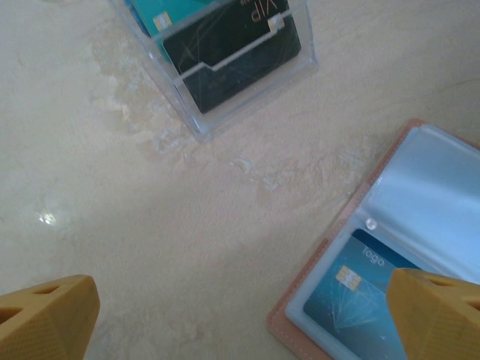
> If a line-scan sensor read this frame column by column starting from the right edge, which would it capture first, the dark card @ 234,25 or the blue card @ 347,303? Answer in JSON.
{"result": "the blue card"}
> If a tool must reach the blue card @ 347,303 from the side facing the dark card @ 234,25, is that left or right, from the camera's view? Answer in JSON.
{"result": "left"}
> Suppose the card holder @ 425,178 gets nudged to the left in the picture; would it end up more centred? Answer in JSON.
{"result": "yes"}
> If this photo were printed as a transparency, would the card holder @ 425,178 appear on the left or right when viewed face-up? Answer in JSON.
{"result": "right"}
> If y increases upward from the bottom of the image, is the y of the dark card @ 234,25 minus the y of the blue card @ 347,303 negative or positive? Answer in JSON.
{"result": "positive"}
